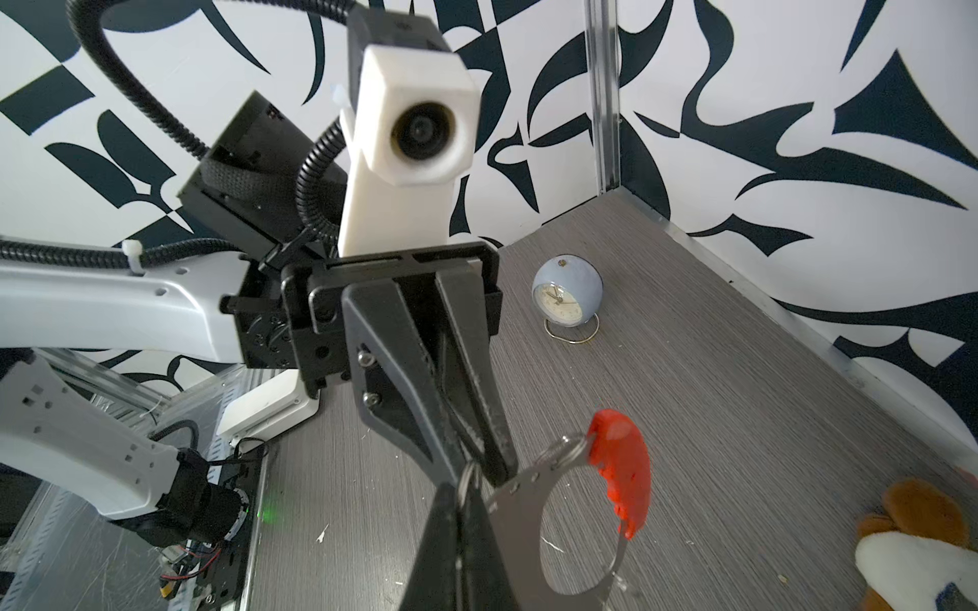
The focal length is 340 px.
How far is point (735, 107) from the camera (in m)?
0.380
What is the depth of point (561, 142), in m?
0.617
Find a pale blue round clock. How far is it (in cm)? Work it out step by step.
Location: (566, 288)
Opposite edges: (532, 294), (600, 301)
Size in the image = √((600 − 532)² + (301 − 294)²) = 68 px
Physical size ≈ 8.7 cm
Depth = focal length × physical size / size in the image = 340 × 8.7 / 68 = 43.5 cm
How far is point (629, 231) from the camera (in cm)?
55.5
